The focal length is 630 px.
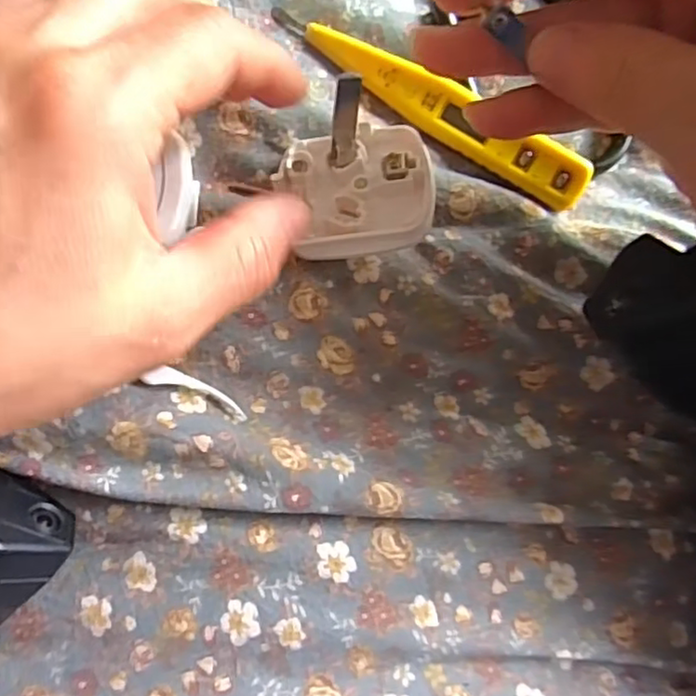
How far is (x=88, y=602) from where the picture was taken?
0.20 meters

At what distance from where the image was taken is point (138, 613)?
198 millimetres

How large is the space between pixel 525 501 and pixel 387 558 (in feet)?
0.17

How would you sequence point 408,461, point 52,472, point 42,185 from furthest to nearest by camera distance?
point 408,461 > point 52,472 > point 42,185

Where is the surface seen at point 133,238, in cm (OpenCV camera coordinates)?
(-4.9, -2.5, 14.5)

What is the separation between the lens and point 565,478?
218 millimetres

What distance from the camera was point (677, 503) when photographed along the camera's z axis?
0.23 metres

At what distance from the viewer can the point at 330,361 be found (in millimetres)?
212

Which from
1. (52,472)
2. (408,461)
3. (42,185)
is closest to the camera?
(42,185)

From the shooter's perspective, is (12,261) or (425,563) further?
(425,563)

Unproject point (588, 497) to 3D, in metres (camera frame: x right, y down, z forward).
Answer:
(0.084, 0.052, 0.222)

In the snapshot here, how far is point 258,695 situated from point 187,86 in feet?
0.58

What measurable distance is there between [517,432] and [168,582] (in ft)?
0.42

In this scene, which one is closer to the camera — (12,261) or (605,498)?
(12,261)

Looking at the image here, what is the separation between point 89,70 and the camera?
0.13 meters

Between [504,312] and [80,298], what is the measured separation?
0.453 ft

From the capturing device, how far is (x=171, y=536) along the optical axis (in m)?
0.20

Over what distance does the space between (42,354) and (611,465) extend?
186mm

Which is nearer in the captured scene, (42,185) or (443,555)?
(42,185)

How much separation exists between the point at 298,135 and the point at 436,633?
0.566ft

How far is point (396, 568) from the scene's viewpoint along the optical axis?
203mm

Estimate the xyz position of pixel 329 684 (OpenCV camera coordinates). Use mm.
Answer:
(-6, 106, 199)

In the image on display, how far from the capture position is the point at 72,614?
0.657 ft
